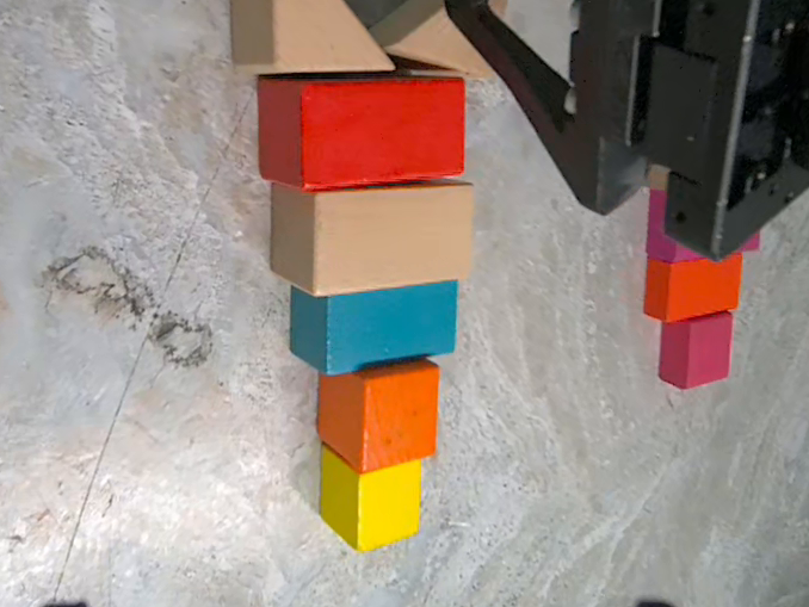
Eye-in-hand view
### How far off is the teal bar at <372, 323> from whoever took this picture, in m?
It's about 0.252 meters away.

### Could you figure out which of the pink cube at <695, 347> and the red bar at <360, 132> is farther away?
The pink cube, by depth.

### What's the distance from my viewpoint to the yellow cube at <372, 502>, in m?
Somewhere near 0.259 meters.

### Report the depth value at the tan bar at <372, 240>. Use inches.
9.6 inches.

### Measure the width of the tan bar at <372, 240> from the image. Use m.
About 0.029 meters, judging by the image.

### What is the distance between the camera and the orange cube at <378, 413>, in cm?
It's roughly 25.2 centimeters from the lens.

